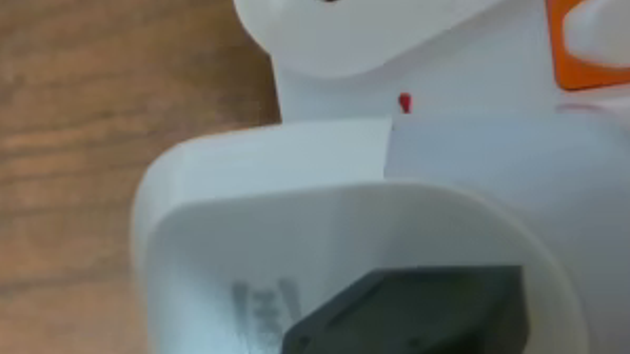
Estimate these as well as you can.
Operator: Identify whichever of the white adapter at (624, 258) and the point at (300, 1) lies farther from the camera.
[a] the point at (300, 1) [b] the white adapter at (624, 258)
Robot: a
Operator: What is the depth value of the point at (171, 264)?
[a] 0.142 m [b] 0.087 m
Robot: b
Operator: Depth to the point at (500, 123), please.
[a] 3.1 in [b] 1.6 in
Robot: a
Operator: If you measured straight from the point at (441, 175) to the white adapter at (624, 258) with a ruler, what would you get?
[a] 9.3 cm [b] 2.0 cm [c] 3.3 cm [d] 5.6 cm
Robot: b
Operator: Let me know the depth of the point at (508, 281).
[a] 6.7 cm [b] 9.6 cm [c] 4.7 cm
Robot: a
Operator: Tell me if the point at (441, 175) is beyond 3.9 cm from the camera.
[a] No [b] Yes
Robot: b
